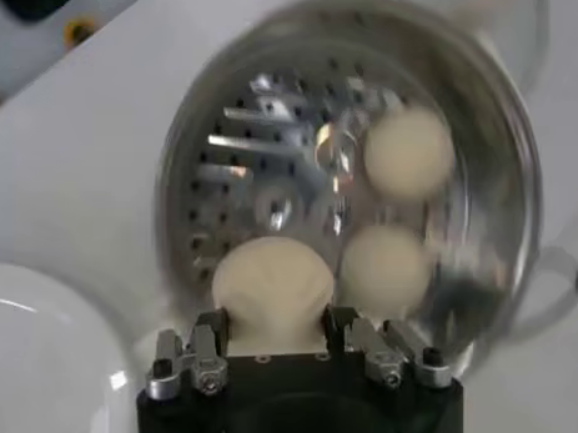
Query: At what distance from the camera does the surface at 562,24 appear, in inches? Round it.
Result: 22 inches
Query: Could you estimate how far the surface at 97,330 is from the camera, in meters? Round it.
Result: 0.43 meters
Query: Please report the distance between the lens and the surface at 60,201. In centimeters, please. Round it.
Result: 42 centimeters
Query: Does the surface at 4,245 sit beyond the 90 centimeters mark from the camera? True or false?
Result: false
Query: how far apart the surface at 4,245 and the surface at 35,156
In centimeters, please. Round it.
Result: 10 centimeters
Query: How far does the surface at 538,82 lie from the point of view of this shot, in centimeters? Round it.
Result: 55 centimeters
